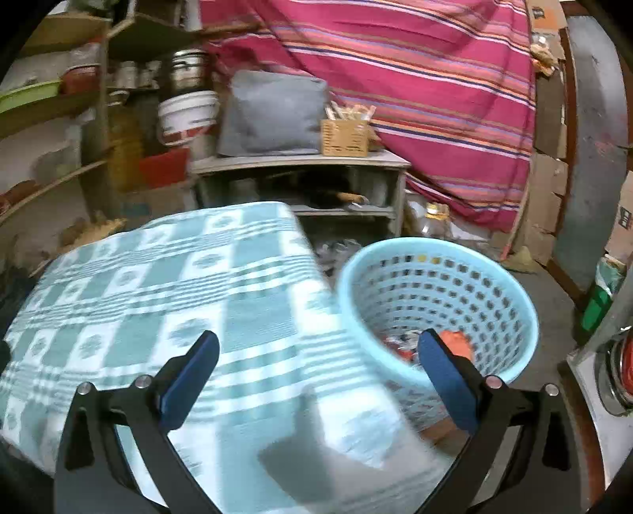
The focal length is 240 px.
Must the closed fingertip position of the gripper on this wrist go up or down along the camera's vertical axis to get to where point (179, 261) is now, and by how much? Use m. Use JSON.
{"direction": "up", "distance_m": 0.034}

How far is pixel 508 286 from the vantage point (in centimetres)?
25.3

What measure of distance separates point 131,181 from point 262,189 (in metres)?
0.60

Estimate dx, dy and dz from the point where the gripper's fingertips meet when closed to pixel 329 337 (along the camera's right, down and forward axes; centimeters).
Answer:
(1.0, 3.5, 8.9)

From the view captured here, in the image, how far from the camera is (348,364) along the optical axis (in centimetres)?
19.1

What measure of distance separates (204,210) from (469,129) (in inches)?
47.91

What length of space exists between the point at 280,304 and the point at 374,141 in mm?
835

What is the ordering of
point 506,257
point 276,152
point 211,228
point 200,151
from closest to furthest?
point 211,228, point 276,152, point 200,151, point 506,257

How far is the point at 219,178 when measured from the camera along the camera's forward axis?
2.928 feet

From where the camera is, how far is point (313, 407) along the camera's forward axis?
6.32 inches

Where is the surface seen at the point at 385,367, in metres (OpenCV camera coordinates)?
(0.053, 0.083, 0.170)

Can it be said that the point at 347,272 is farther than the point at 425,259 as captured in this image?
No

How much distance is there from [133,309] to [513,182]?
1.70 metres

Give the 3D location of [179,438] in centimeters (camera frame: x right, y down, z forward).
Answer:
(-10.8, 14.0, 12.8)

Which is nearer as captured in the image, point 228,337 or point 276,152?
point 228,337

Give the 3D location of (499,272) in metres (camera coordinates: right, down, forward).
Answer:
(0.255, 0.018, 0.271)

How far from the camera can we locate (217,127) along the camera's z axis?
0.94 m

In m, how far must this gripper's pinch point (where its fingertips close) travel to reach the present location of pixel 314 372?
0.08

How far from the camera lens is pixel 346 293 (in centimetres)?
23.9

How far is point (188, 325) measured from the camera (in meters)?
0.24

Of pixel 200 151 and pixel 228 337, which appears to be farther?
pixel 200 151

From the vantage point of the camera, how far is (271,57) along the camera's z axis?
817mm

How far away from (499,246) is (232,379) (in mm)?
1660

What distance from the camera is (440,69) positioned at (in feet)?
2.57

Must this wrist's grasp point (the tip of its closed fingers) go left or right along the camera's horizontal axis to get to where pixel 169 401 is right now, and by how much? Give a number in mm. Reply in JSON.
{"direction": "left", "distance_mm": 49}

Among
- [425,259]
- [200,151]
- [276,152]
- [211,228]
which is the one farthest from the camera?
[200,151]

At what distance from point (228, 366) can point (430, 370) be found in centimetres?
17.4
